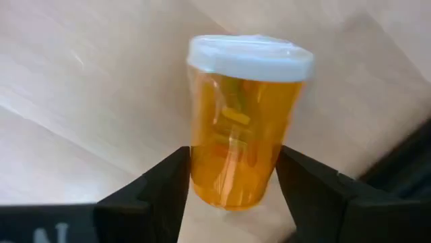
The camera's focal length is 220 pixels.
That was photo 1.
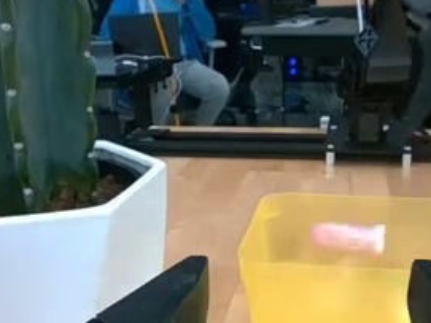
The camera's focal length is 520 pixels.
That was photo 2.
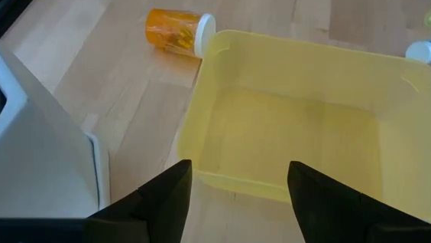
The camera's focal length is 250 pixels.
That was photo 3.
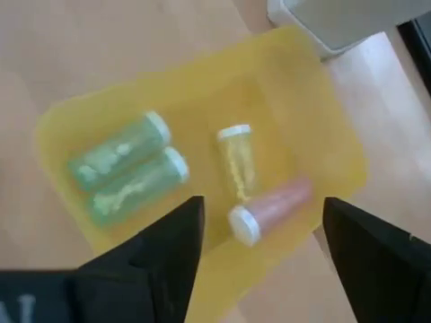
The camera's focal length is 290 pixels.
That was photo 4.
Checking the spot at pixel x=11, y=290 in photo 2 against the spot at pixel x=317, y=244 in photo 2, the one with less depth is the spot at pixel x=11, y=290 in photo 2.
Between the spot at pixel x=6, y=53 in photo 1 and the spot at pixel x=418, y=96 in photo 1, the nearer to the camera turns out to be the spot at pixel x=6, y=53 in photo 1.
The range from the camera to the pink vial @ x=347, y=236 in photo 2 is 0.457 meters.
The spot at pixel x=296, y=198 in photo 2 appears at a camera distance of 0.459 meters.
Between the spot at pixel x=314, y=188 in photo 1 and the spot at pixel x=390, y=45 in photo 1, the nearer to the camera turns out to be the spot at pixel x=314, y=188 in photo 1.
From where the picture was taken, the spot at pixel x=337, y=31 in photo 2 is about 1.233 meters away.
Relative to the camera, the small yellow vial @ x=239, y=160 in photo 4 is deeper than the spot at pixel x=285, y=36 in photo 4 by 0.033 meters.
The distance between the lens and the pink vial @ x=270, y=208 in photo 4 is 0.225 meters.
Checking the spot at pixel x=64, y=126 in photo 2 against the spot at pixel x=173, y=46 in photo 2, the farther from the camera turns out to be the spot at pixel x=173, y=46 in photo 2.
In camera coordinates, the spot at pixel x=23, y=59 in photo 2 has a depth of 0.262 meters.
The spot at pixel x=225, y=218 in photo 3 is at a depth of 0.207 meters.
